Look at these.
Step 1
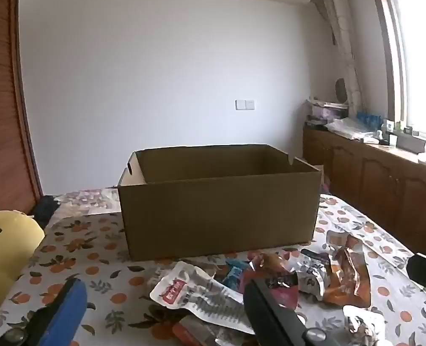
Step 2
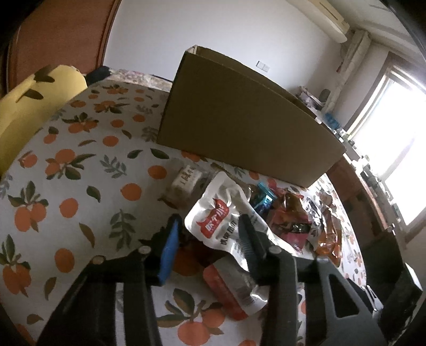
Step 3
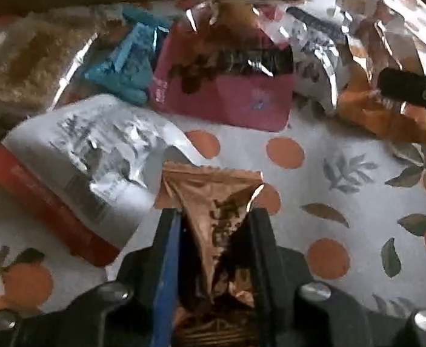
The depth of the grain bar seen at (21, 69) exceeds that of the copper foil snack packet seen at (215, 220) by 0.05 m.
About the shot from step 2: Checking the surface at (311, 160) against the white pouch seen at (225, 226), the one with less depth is the white pouch seen at (225, 226).
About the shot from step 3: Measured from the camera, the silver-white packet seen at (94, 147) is 0.14 m away.
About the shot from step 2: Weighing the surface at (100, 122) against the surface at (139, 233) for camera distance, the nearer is the surface at (139, 233).
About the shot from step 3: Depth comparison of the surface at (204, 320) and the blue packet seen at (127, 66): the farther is the blue packet seen at (127, 66).
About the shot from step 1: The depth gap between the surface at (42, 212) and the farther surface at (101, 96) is 0.96 m.
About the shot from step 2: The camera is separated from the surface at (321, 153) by 0.22 m.
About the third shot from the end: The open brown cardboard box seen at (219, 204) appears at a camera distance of 0.36 m.
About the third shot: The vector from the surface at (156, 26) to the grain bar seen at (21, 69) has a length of 0.08 m.
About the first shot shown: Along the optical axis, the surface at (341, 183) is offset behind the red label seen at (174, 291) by 1.62 m.
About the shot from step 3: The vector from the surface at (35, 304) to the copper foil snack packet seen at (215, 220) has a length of 0.08 m.
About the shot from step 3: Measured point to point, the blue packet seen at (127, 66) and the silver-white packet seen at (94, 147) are 0.07 m apart.
